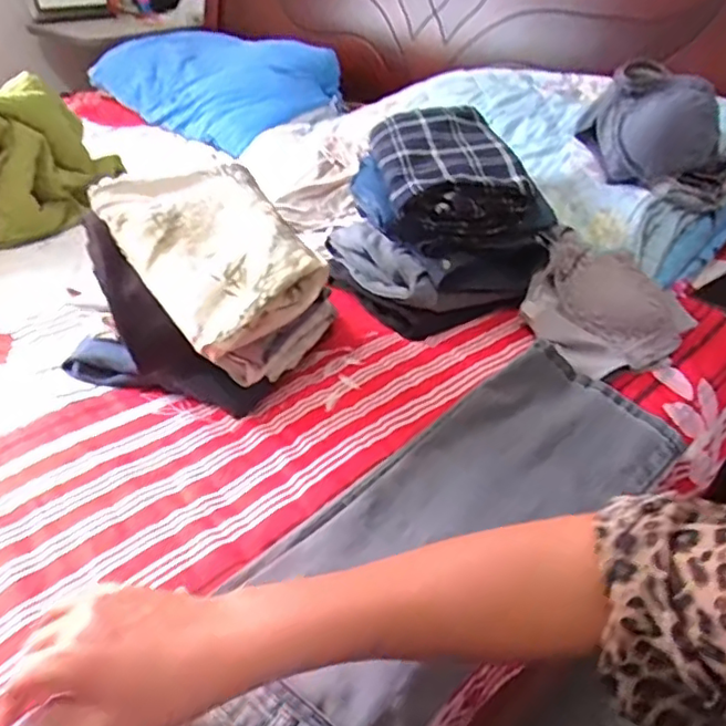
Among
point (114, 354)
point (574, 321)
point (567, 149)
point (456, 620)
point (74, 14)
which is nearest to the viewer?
point (456, 620)

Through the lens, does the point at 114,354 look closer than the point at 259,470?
No

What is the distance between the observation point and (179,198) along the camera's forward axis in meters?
0.74

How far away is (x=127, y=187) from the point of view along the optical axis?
75.3 cm

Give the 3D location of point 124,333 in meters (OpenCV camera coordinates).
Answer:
(-0.248, -0.030, 0.677)

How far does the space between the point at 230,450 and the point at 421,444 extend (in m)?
0.20

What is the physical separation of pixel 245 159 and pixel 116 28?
1.17m

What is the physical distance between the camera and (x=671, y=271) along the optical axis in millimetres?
906

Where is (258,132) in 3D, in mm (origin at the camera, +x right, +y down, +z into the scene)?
(-226, -499, 1406)

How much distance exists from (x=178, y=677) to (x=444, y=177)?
2.040ft

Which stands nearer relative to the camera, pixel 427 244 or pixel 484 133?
pixel 427 244

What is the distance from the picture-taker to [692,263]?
0.94 metres

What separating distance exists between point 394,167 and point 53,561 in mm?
589

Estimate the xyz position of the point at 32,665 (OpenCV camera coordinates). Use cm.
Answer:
(-17.5, 16.0, 34.4)

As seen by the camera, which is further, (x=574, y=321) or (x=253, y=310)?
(x=574, y=321)

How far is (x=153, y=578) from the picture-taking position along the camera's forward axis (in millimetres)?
550

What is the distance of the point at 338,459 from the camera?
0.67 meters

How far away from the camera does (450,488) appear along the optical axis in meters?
0.63

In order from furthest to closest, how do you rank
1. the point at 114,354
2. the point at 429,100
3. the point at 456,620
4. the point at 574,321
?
the point at 429,100
the point at 574,321
the point at 114,354
the point at 456,620

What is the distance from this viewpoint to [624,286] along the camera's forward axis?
0.82m

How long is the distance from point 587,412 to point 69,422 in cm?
55.7

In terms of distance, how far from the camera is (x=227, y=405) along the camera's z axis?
71.3cm

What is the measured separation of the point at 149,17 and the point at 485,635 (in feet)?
7.57
